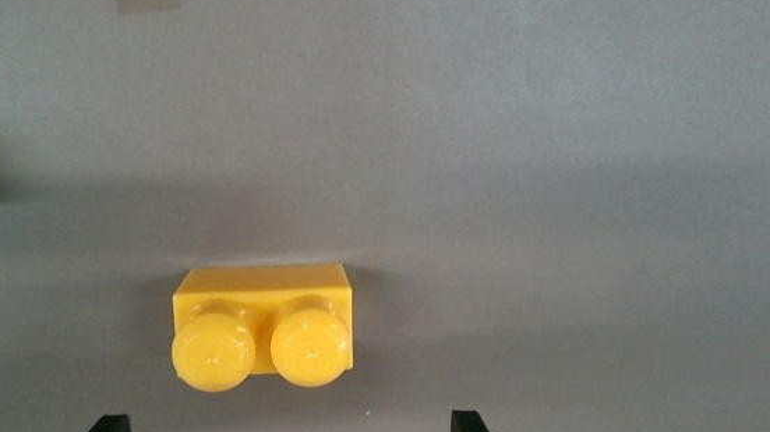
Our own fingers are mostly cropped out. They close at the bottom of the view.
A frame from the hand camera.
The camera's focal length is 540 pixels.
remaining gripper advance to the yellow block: 2 centimeters
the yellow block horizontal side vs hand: left
